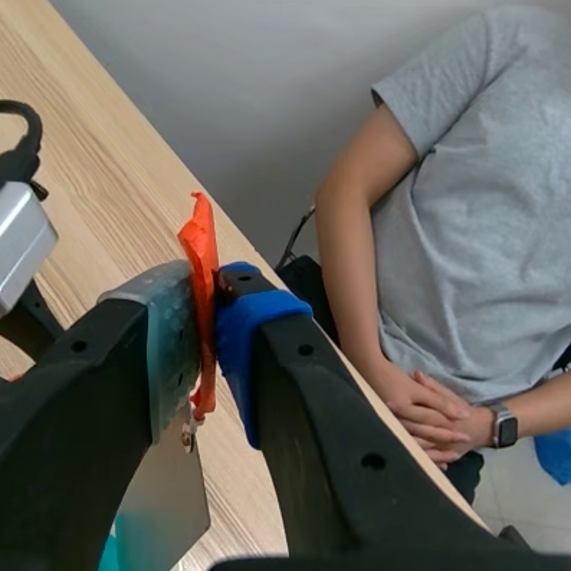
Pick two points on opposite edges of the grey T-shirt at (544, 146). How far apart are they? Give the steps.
Physical size ≈ 52.4 cm
Edge pixels: (544, 10), (544, 374)
Size in the image = 374 − 10 = 364 px
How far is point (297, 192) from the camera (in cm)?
112.6
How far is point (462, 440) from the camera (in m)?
0.73
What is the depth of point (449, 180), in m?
0.78
